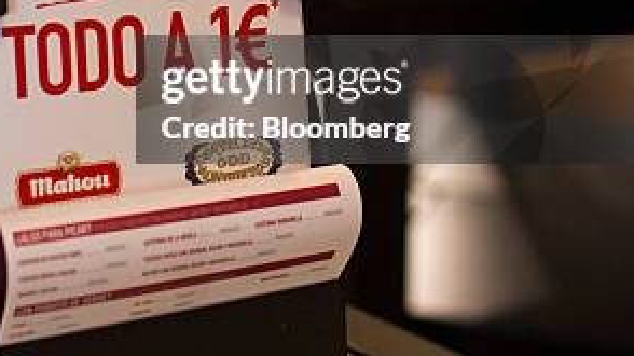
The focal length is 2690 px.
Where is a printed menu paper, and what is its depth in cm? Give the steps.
Position in the image: (171, 251)
Edge pixels: (7, 285), (356, 216)
Size in pixels = √((356 - 7)² + (285 - 216)²) = 356 px
Real size ≈ 11.2 cm
Distance = focal length · real size / size in pixels = 2690 · 11.2 / 356 = 84.6 cm
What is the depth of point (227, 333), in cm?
86.6
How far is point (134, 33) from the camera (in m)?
0.856
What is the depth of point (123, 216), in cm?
83.7
